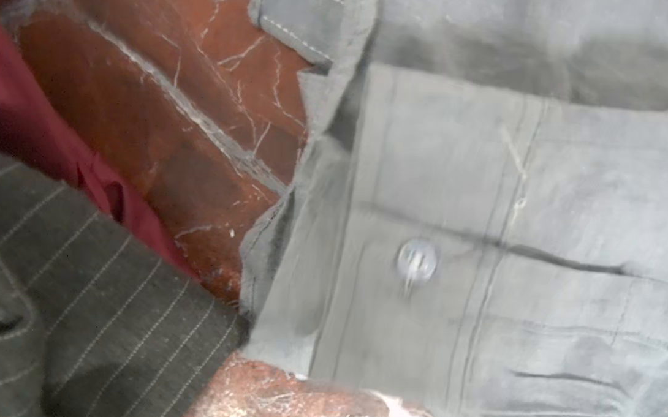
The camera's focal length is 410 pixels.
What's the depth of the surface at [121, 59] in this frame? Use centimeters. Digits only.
18.0
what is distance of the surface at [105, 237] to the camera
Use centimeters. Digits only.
13.7
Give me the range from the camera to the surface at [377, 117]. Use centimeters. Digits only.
13.4
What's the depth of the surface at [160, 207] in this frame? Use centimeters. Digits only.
17.7
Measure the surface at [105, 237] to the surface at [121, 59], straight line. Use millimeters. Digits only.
79
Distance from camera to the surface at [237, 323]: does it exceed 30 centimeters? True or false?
False.
